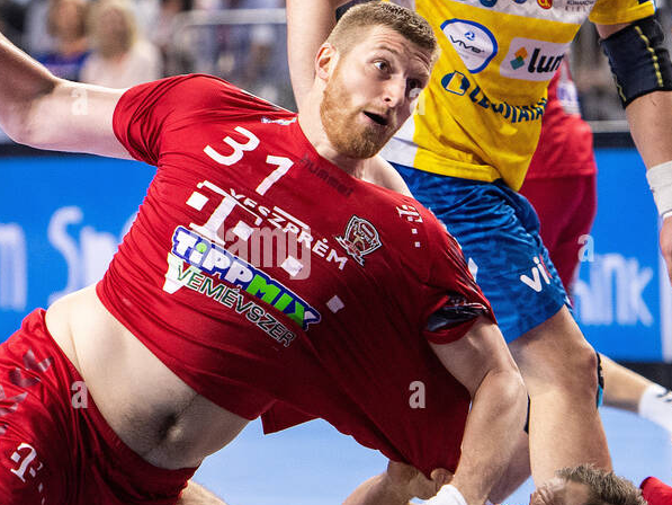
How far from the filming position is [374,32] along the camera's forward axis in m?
8.32

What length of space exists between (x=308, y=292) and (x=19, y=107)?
1191mm

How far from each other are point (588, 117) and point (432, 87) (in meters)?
11.6

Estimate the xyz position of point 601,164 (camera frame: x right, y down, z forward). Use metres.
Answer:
(1.54, -0.51, 21.67)

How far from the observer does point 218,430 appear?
840 centimetres

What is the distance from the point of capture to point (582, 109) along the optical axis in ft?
74.5

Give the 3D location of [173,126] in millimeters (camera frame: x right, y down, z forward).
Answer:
(-377, -292, 8686)

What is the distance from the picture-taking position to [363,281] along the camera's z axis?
27.1 ft

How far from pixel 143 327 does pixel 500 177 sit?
321cm

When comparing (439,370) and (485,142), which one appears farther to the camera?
(485,142)

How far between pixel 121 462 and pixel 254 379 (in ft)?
1.15

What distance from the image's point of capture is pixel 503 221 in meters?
11.1

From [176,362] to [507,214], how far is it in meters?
3.08

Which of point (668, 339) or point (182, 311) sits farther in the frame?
point (668, 339)

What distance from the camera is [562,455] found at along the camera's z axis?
10.8 m

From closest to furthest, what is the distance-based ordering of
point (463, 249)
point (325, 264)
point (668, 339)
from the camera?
point (325, 264) < point (463, 249) < point (668, 339)

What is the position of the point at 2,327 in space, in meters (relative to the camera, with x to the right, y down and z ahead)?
(-2.21, 0.50, 24.76)

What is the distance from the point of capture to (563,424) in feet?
35.3

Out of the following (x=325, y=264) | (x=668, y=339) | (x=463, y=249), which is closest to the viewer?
(x=325, y=264)

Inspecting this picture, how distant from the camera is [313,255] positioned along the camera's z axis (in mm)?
8220

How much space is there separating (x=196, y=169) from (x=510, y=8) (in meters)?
2.85

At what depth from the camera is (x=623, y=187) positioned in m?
21.4

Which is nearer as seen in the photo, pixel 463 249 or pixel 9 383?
pixel 9 383
